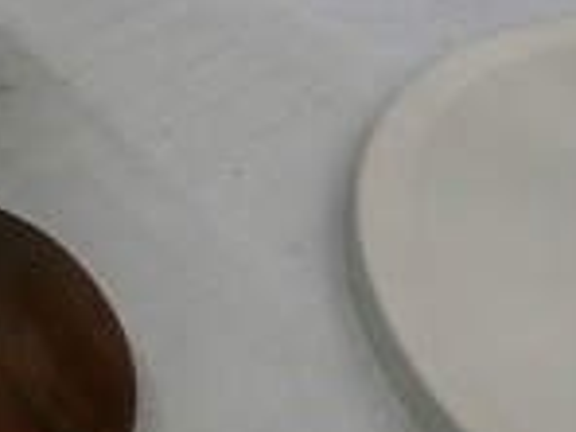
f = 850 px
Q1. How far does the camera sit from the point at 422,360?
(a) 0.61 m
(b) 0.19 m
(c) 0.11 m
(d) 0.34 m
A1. b

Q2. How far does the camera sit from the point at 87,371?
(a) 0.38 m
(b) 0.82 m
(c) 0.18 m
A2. c

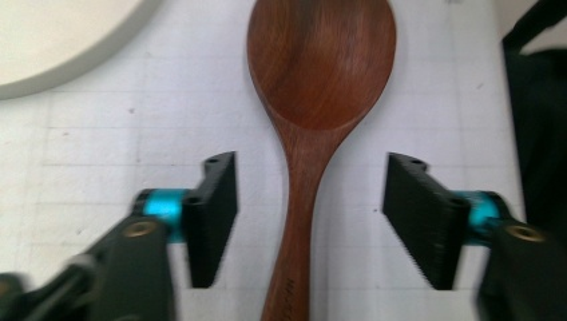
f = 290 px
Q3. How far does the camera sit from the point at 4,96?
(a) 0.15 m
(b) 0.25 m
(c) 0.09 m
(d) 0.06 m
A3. a

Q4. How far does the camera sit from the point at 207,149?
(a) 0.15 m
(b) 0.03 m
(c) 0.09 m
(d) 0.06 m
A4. a

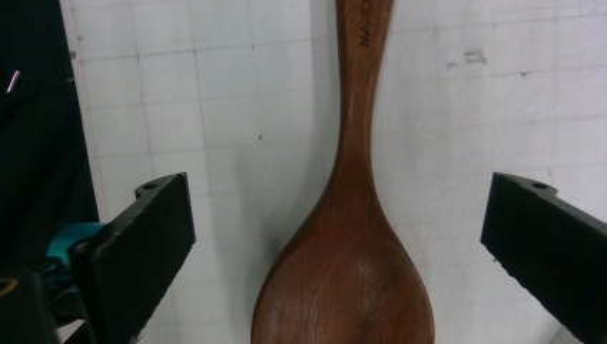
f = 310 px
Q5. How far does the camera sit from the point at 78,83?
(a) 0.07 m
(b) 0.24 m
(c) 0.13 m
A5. c

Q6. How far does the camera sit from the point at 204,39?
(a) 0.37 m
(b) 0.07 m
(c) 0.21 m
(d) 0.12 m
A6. d

